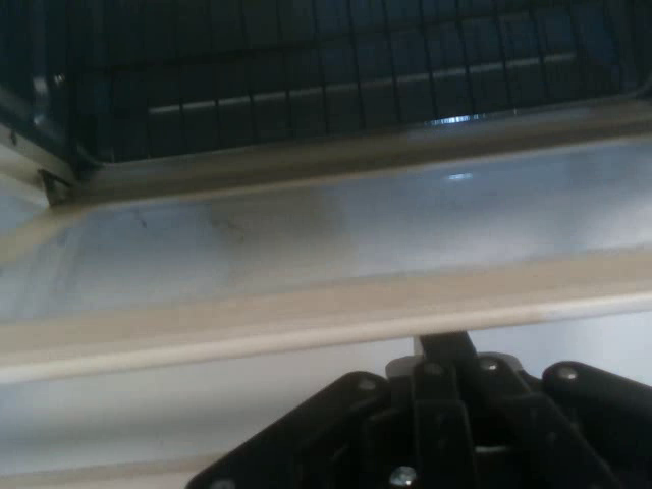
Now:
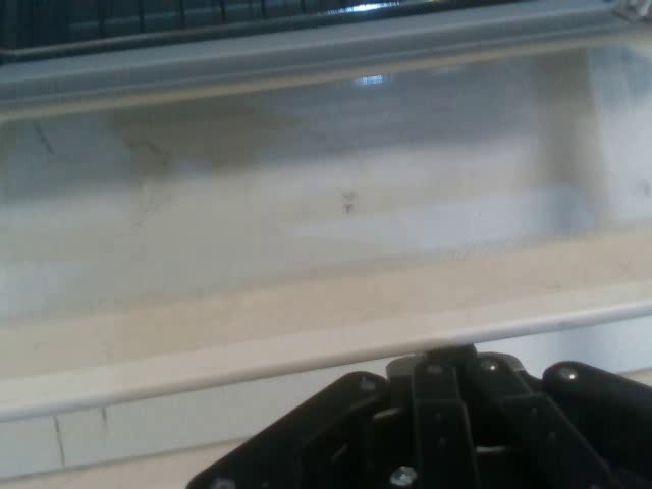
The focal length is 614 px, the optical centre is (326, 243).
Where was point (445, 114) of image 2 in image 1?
[490, 203]
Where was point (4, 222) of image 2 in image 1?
[113, 295]
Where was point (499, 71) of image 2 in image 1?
[546, 158]
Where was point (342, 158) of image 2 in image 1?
[394, 244]
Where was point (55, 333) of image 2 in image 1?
[160, 393]
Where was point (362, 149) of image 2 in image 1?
[411, 235]
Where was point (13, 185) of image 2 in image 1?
[118, 262]
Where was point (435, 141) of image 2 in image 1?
[478, 229]
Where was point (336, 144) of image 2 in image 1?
[389, 230]
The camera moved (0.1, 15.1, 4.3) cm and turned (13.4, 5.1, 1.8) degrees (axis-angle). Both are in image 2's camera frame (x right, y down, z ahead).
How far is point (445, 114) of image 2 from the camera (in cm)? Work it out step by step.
In image 1: (490, 203)
Lens distortion: small
Corrected for the turn = (490, 203) rotated by (-13.4, -5.1, -1.8) degrees = (435, 343)
Parallax in y = 343 - 114 = 229 px
Pixels from centre = 343 - 243 = 100 px
Depth = (focal length × move down - pixels from centre × move ahead) / parallax = (614 × 15.1 - 100 × 4.3) / 229 = (9271.4 - 430) / 229 = 8841.4 / 229 = 38.6 cm
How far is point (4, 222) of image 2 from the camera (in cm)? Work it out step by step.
In image 1: (113, 295)
Lens distortion: small
Corrected for the turn = (113, 295) rotated by (-13.4, -5.1, -1.8) degrees = (41, 459)
Parallax in y = 459 - 222 = 237 px
Pixels from centre = 459 - 243 = 216 px
Depth = (focal length × move down - pixels from centre × move ahead) / parallax = (614 × 15.1 - 216 × 4.3) / 237 = (9271.4 - 928.8) / 237 = 8342.6 / 237 = 35.2 cm
